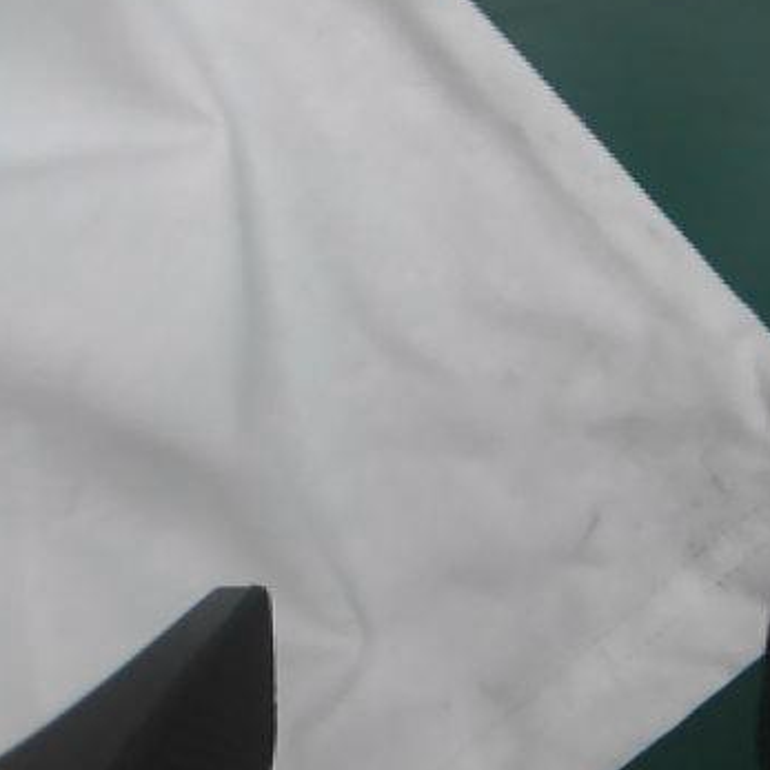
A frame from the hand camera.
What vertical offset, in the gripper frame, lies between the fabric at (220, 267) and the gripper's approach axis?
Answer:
up 22 mm
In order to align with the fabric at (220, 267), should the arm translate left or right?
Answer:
left
